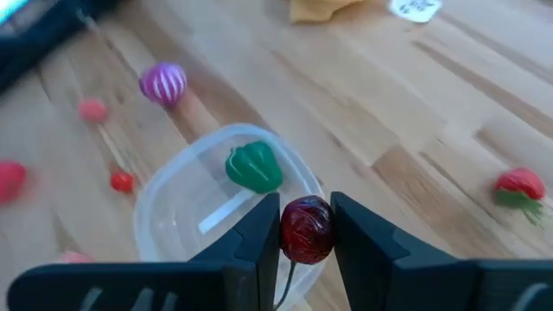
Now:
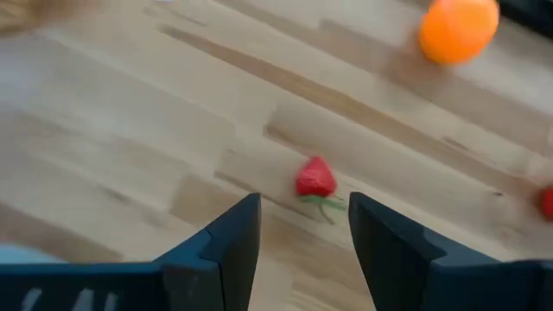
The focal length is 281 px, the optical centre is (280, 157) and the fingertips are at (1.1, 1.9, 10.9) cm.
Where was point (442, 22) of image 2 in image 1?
out of view
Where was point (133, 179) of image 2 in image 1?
[354, 134]
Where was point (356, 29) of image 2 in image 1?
out of view
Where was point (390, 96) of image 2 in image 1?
out of view
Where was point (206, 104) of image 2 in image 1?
[429, 99]
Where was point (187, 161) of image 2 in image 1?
[400, 136]
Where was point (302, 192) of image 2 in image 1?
[499, 192]
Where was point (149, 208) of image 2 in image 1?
[357, 159]
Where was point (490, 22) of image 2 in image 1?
out of view
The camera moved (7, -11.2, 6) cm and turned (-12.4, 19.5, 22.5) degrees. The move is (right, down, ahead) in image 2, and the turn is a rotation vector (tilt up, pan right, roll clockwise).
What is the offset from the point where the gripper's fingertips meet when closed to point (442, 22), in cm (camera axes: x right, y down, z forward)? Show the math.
Match in image 1: out of view, so can't triangulate
Depth ≈ 20.6 cm
Right of the camera ≈ 12.0 cm
Down from the camera ≈ -10.1 cm
From the fingertips = (right, down, depth) − fingertips = (12.0, -10.1, 20.6) − (1.1, 1.9, 10.9) = (10.9, -12.0, 9.7) cm
Between the fingers? no
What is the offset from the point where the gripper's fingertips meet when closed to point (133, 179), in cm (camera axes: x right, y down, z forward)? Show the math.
Match in image 1: (354, 134)
Lens distortion: small
Corrected for the turn = (354, 134) rotated by (12.4, -19.5, -22.5) degrees = (233, 64)
Parallax in y = 64 − 179 = -115 px
Pixels from centre = 64 − 157 = -93 px
Depth = (focal length × move down − pixels from centre × move ahead) ÷ parallax = (281 × (-11.2) − (-93) × 6) ÷ (-115) = (-3147.2 − (-558)) ÷ (-115) = -2589.2 ÷ (-115) = 22.5 cm
Right of the camera = (x − centre x) × depth ÷ focal length = (133 − 280) × 22.5 ÷ 281 = -11.8 cm
Down from the camera = (y − centre y) × depth ÷ focal length = (179 − 157) × 22.5 ÷ 281 = 1.8 cm
From the fingertips = (right, down, depth) − fingertips = (-11.8, 1.8, 22.5) − (1.1, 1.9, 10.9) = (-12.9, -0.1, 11.6) cm
Between the fingers? no
